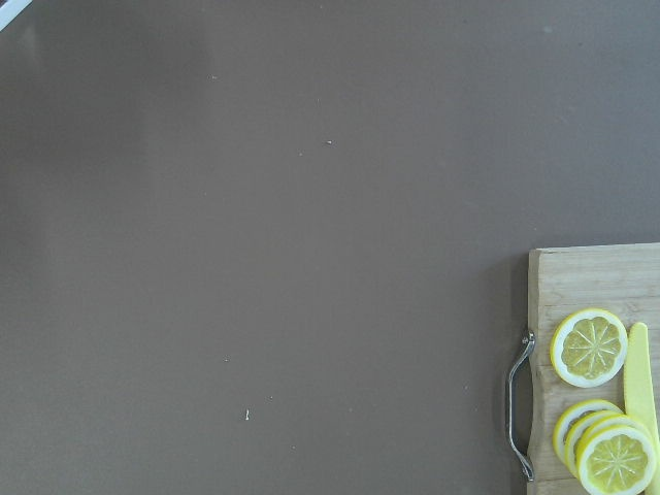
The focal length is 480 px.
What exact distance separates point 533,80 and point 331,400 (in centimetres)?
27.5

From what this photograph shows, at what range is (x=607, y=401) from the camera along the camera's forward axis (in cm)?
35.3

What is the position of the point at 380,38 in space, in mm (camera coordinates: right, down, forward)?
(34, -147, 334)

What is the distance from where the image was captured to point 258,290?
1.127 ft

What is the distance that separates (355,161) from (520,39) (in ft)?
0.48

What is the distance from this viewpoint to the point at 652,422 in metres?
0.35

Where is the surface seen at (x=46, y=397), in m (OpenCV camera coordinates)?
(-0.201, 0.105, 0.339)

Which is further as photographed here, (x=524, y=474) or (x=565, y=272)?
(x=524, y=474)

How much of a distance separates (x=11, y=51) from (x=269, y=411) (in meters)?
0.30

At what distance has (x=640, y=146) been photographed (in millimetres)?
355

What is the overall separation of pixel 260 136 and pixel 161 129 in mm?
67

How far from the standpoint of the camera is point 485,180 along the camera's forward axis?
34.9 centimetres

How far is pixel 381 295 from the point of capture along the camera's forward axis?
0.35m

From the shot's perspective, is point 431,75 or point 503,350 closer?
point 431,75

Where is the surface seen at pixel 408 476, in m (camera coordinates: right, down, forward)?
(0.060, 0.173, 0.365)

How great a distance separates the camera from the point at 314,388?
1.159 feet

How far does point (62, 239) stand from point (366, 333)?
223mm

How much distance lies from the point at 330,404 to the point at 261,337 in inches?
2.84

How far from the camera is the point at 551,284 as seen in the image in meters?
0.34

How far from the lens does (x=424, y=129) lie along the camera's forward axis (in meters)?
0.34
